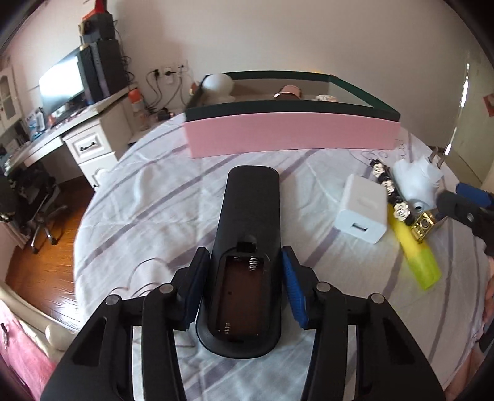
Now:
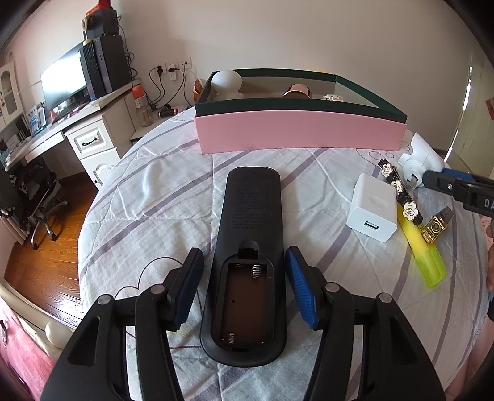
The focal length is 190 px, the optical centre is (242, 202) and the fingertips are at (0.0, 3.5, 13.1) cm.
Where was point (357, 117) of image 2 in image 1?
[350, 117]
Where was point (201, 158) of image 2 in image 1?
[191, 162]
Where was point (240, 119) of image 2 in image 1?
[230, 123]
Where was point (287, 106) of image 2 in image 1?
[278, 108]
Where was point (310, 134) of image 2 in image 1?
[300, 136]
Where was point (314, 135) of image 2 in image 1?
[305, 136]
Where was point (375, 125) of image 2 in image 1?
[368, 124]
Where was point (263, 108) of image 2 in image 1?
[253, 111]
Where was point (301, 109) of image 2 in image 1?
[292, 110]
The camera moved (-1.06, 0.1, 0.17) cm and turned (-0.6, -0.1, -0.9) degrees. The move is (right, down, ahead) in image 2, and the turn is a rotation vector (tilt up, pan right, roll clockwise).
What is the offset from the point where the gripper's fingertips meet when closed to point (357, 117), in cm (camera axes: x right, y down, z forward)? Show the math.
Match in image 1: (350, 117)
Lens distortion: too large to triangulate
Depth ~ 17.4 cm
Right of the camera ~ 13.3 cm
Down from the camera ~ -9.9 cm
From the fingertips = (right, down, depth) - fingertips = (13.3, -9.9, 17.4) - (0.0, 3.5, 13.1) = (13.3, -13.4, 4.3) cm
Between the fingers? no
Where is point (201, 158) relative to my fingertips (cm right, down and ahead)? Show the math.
Match in image 1: (191, 162)
Lens distortion: small
Without the rotation = (191, 162) rotated by (0.6, 0.1, 0.9) degrees = (192, 159)
Parallax in x = 192 - 201 = -9 px, too small to triangulate
Depth ~ 19.7 cm
Right of the camera ~ -4.4 cm
Down from the camera ~ -4.8 cm
From the fingertips = (right, down, depth) - fingertips = (-4.4, -4.8, 19.7) - (0.0, 3.5, 13.1) = (-4.4, -8.3, 6.6) cm
Between the fingers? no
